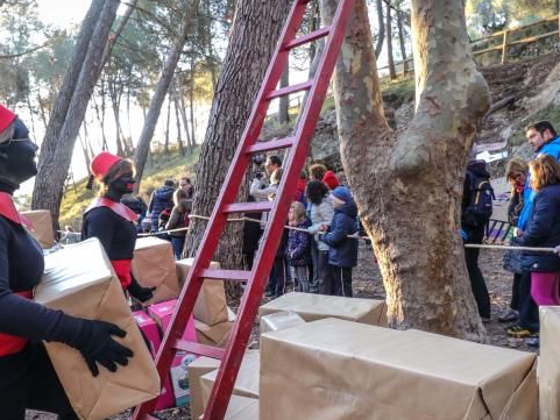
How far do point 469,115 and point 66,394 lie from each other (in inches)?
103

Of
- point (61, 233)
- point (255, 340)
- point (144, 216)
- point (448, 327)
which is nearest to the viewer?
point (448, 327)

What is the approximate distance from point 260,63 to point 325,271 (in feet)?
8.23

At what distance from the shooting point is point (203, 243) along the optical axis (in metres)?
2.41

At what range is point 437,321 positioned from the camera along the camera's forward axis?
316 cm

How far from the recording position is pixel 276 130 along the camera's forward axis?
20.0m

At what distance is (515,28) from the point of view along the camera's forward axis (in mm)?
17546

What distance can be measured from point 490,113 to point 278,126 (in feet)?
29.7

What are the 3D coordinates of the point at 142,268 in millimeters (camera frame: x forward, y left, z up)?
(4232, 1097, -470)

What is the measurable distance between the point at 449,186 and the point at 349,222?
8.49ft

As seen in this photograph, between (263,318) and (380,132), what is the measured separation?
1.45 meters

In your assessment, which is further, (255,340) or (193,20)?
(193,20)

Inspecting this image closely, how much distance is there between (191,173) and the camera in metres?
25.3

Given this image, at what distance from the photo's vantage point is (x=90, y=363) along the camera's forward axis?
1723 mm

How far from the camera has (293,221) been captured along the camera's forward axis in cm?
703

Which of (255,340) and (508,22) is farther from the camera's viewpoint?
(508,22)

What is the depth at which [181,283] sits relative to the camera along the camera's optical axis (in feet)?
14.5

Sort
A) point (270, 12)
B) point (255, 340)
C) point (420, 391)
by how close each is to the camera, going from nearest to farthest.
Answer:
1. point (420, 391)
2. point (255, 340)
3. point (270, 12)

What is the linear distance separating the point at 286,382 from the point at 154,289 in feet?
8.65

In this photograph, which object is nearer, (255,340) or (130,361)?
(130,361)

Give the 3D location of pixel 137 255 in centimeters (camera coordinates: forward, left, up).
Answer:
(422, 113, -37)

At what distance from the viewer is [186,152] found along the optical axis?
37.0 metres

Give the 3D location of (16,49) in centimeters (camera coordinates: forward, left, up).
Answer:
(3302, 1617, 992)
